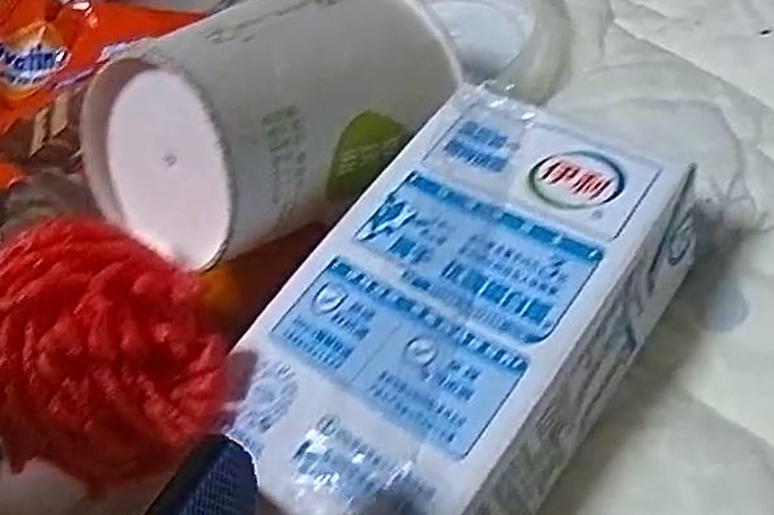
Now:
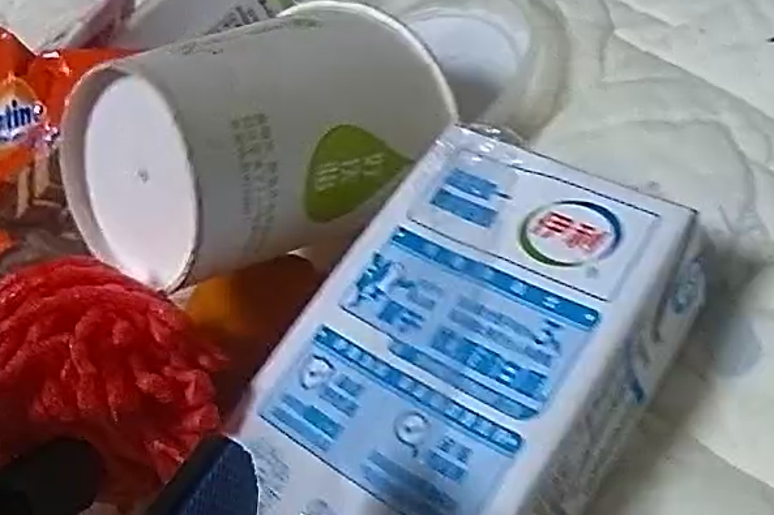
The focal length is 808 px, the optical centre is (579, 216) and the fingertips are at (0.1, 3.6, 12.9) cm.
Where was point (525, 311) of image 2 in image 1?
[533, 247]
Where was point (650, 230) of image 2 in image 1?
[651, 179]
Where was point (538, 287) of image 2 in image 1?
[545, 227]
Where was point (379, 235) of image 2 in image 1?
[394, 178]
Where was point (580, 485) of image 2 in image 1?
[575, 421]
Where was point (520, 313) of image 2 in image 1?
[528, 249]
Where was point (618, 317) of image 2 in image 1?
[619, 255]
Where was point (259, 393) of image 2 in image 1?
[270, 321]
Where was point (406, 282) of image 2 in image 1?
[419, 220]
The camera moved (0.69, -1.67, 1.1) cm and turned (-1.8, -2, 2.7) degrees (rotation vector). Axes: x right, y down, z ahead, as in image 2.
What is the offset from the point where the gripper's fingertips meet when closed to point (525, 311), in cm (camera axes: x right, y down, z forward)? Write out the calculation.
Match in image 1: (533, 247)
Lens distortion: small
With the camera's turn undone = (533, 247) rotated by (1.8, 2, -2.7) degrees = (562, 223)
Shift in y = 223 − 311 = -88 px
Pixels from centre = 223 − 216 = 7 px
Depth = (focal length × move down − pixels from centre × move ahead) ÷ shift = (808 × (-1.67) − 7 × 1.1) ÷ (-88) = (-1349.36 − 7.7) ÷ (-88) = -1357.06 ÷ (-88) = 15.4 cm
Right of the camera = (x − centre x) × depth ÷ focal length = (525 − 579) × 15.4 ÷ 808 = -1.0 cm
Down from the camera = (y − centre y) × depth ÷ focal length = (311 − 216) × 15.4 ÷ 808 = 1.8 cm
Offset = (right, down, depth) − fingertips = (-1.0, 1.8, 15.4) − (0.1, 3.6, 12.9) = (-1.1, -1.8, 2.5) cm
Between the fingers? no
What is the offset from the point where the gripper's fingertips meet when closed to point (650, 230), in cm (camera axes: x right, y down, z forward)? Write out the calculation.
Match in image 1: (651, 179)
Lens distortion: small
With the camera's turn undone = (651, 179) rotated by (1.8, 2, -2.7) degrees = (677, 149)
Shift in y = 149 − 230 = -81 px
Pixels from centre = 149 − 216 = -67 px
Depth = (focal length × move down − pixels from centre × move ahead) ÷ shift = (808 × (-1.67) − (-67) × 1.1) ÷ (-81) = (-1349.36 − (-73.7)) ÷ (-81) = -1275.66 ÷ (-81) = 15.7 cm
Right of the camera = (x − centre x) × depth ÷ focal length = (650 − 579) × 15.7 ÷ 808 = 1.4 cm
Down from the camera = (y − centre y) × depth ÷ focal length = (230 − 216) × 15.7 ÷ 808 = 0.3 cm
Offset = (right, down, depth) − fingertips = (1.4, 0.3, 15.7) − (0.1, 3.6, 12.9) = (1.3, -3.3, 2.8) cm
Between the fingers? no
